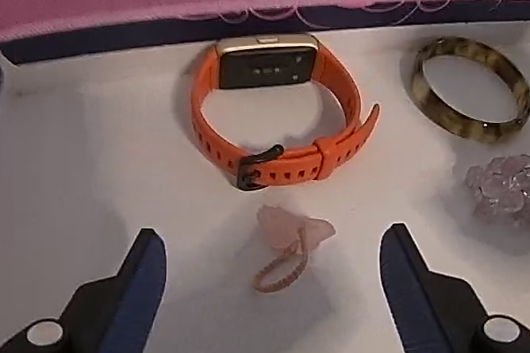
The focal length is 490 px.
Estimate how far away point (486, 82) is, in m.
0.226
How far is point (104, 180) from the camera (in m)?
0.170
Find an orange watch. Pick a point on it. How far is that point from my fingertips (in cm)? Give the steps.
Where the fingertips would meet: pixel (270, 240), depth ≈ 13.1 cm
Orange watch: pixel (255, 62), depth ≈ 19.5 cm
Forward = object depth - fingertip depth = 19.5 - 13.1 = 6.4 cm
Right of the fingertips ≈ -0.6 cm
Down from the fingertips ≈ -5.5 cm
Distance = √(forward² + right² + down²) = √(6.4² + (-0.6)² + (-5.5)²) = 8.5 cm
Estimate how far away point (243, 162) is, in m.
0.163
